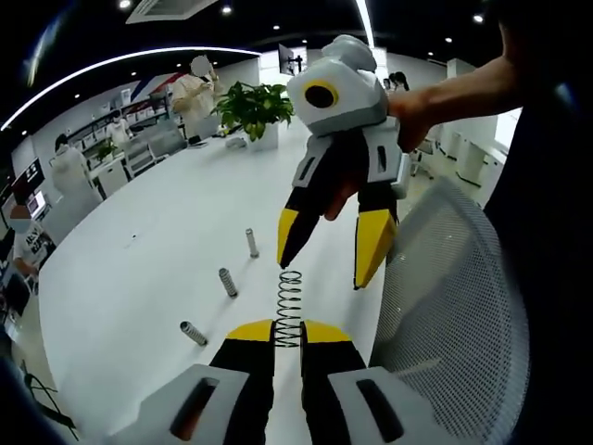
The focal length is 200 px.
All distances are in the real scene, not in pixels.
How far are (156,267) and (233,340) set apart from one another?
356 millimetres

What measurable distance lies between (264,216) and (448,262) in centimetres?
37.3

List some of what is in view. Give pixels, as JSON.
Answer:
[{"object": "loose spring", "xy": [289, 295]}]

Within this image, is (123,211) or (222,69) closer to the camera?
(123,211)

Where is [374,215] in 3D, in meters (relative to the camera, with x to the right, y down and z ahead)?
(0.052, -0.010, 0.114)

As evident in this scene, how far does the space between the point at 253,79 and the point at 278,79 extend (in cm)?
86.6

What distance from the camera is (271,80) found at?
455.1 cm

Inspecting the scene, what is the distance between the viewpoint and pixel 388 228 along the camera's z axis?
4.36 inches

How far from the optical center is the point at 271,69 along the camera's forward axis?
4337 mm

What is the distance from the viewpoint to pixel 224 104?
2.152 ft

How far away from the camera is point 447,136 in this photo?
10.327 feet

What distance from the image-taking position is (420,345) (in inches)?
7.34

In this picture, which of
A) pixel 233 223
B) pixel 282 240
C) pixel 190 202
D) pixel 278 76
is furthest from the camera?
pixel 278 76

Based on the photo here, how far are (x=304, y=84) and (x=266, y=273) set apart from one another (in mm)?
270

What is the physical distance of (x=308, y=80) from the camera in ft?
0.376

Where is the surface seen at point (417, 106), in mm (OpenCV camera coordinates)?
(139, -138, 149)

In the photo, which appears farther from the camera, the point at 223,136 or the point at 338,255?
the point at 223,136

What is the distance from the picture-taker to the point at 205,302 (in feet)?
0.893
